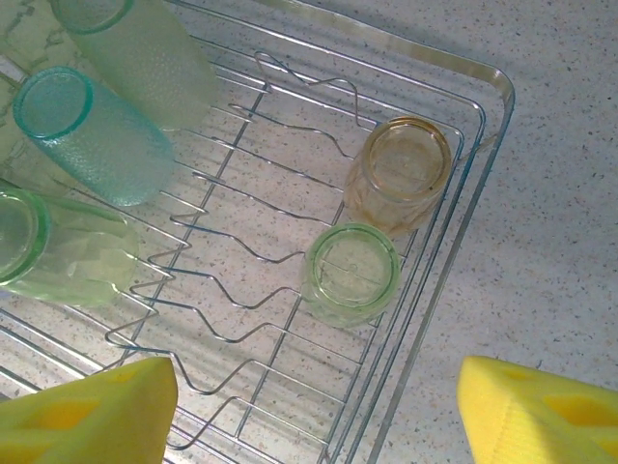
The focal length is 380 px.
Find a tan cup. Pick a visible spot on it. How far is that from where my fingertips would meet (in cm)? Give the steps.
Where the fingertips would meet: pixel (316, 376), depth ≈ 9.3 cm
Tan cup: pixel (401, 174), depth ≈ 23.3 cm
Ahead = object depth - fingertip depth = 23.3 - 9.3 = 14.0 cm
Right of the fingertips ≈ 5.5 cm
Down from the fingertips ≈ -7.2 cm
Distance = sqrt(ahead^2 + right^2 + down^2) = sqrt(14.0^2 + 5.5^2 + (-7.2)^2) = 16.7 cm
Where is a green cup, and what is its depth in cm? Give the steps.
Position in the image: (350, 271)
Opposite edges: (306, 252), (393, 296)
Apparent size = sqrt((393 - 306)^2 + (296 - 252)^2) = 97 px
Actual size ≈ 5.6 cm
Distance = focal length * actual size / apparent size = 380 * 5.6 / 97 = 21.9 cm
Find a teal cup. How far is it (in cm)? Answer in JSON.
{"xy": [92, 135], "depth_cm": 24.4}
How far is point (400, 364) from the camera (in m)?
0.305
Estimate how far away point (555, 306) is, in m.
0.303
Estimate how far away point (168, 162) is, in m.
0.320
